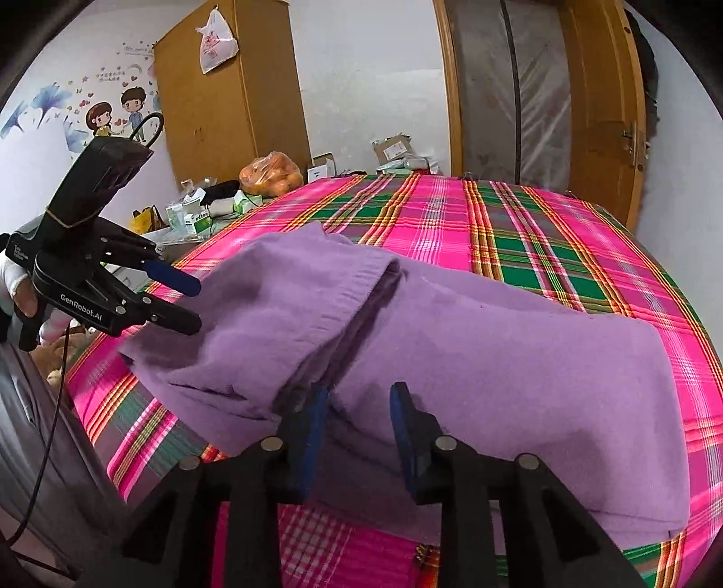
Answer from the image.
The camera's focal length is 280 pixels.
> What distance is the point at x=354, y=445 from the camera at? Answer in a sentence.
Seen from the camera, the point at x=354, y=445 lies at a depth of 11.6 cm.
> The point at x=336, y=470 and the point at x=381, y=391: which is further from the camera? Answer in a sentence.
Between the point at x=381, y=391 and the point at x=336, y=470, the one that lies farther from the camera is the point at x=381, y=391.
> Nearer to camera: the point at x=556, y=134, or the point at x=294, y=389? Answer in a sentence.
Measured from the camera, the closer of the point at x=556, y=134 and the point at x=294, y=389 is the point at x=294, y=389.
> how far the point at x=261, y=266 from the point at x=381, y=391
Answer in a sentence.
Taking depth into account, the point at x=261, y=266 and the point at x=381, y=391 are 16.3 cm apart.
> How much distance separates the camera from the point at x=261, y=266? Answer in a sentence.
The point at x=261, y=266 appears at a camera distance of 23.3 cm.
